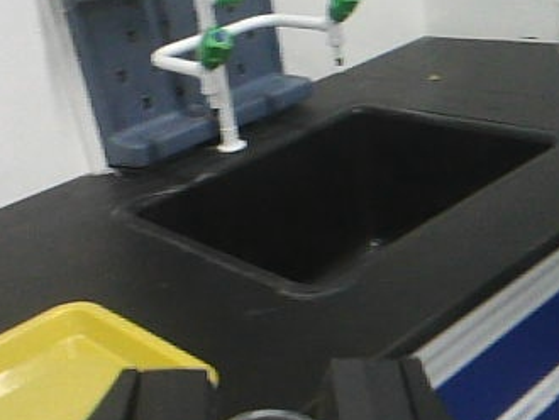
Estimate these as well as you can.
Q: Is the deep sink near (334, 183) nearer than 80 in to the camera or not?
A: yes
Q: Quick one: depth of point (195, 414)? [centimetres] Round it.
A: approx. 12 cm
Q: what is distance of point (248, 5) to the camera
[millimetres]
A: approx. 1478 mm
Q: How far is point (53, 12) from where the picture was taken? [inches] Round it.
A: approx. 50 in
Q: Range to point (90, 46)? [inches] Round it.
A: approx. 51 in
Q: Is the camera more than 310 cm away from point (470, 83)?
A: no
